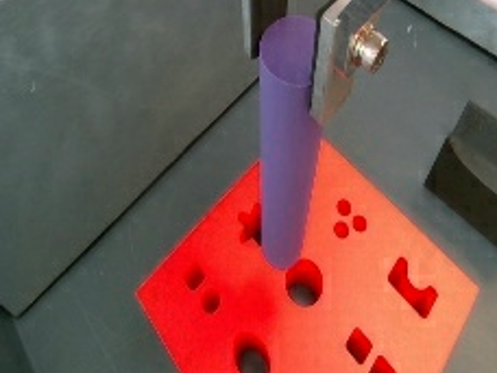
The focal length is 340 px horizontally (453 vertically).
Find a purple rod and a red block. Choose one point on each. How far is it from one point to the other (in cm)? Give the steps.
Purple rod: pixel (291, 162), depth ≈ 17.8 cm
Red block: pixel (376, 310), depth ≈ 31.2 cm
Difference across the image ≈ 13.9 cm
Depth difference = 31.2 − 17.8 = 13.4 cm
Straight-line distance = √(difference across the image² + depth difference²) = √(13.9² + 13.4²) = 19.3 cm
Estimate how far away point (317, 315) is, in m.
0.31
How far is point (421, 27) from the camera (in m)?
0.58
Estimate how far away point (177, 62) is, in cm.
43.9
